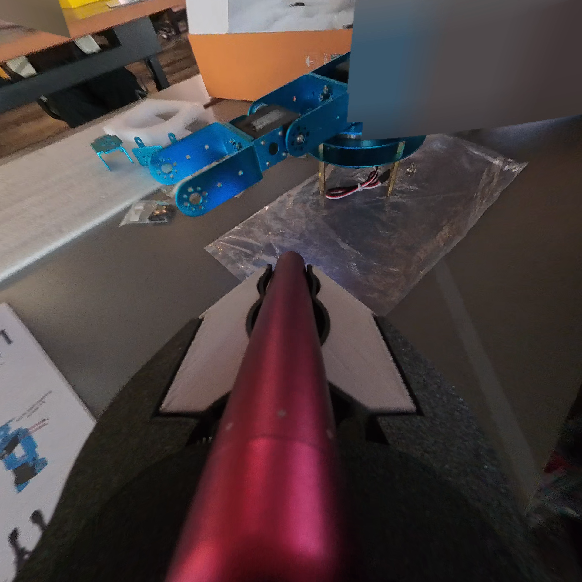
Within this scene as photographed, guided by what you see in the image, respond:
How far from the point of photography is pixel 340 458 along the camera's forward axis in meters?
0.050

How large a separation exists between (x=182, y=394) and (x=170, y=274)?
19.5 cm

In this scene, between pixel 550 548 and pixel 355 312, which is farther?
pixel 550 548

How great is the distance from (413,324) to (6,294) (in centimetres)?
38.2

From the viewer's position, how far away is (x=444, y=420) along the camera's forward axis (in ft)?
0.199

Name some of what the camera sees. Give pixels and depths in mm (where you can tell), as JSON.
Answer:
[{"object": "clear plastic bag", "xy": [362, 229]}, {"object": "dark table", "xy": [126, 274], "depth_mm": 242}, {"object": "red screwdriver", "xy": [277, 409], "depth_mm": 49}]

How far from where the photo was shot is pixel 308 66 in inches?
13.63

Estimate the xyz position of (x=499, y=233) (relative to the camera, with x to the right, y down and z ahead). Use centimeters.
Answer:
(18.6, -5.1, 21.8)

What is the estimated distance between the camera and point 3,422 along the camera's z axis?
175 millimetres

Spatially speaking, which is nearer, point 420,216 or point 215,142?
point 215,142

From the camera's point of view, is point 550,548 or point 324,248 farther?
point 324,248

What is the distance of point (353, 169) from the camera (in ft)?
0.949

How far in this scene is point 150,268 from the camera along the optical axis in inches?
9.58

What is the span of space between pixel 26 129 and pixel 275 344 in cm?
406.8

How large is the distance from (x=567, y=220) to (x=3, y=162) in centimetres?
76.3

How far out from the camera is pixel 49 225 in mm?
291

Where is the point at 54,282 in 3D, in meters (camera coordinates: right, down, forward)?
(-0.238, -0.008, 0.246)

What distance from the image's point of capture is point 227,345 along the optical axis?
0.081m
